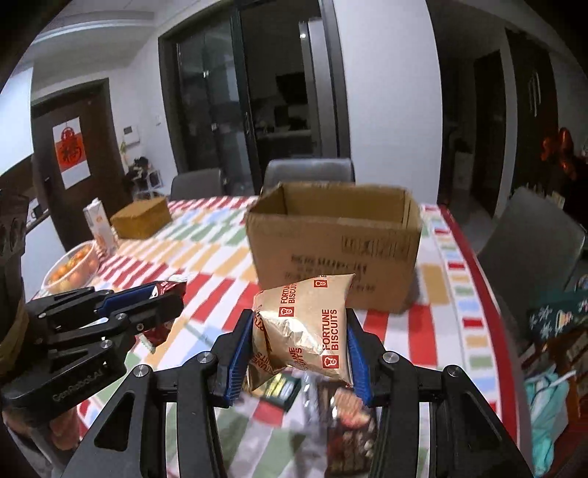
Euclidean the gold biscuit bag at (309, 327)–point (361, 118) = 5 ft.
lens-to-point (449, 150) distance = 9 ft.
distance camera to point (199, 90) = 5 ft.
